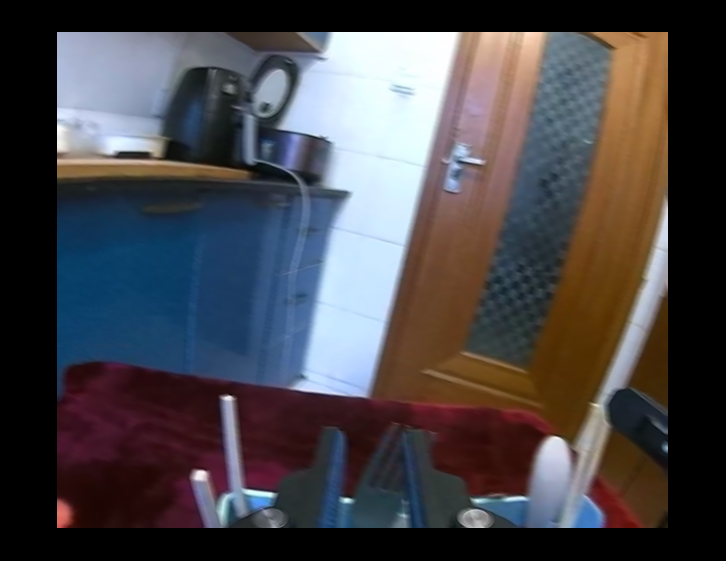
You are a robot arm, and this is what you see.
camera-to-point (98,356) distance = 573 mm.
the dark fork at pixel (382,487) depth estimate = 149 mm.
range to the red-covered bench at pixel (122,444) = 278 mm.
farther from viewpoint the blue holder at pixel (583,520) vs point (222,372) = Point (222,372).
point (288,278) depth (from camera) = 1271 mm.
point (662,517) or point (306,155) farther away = Point (306,155).
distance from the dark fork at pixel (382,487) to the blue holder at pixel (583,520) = 129 mm.
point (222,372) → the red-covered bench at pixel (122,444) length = 768 mm.
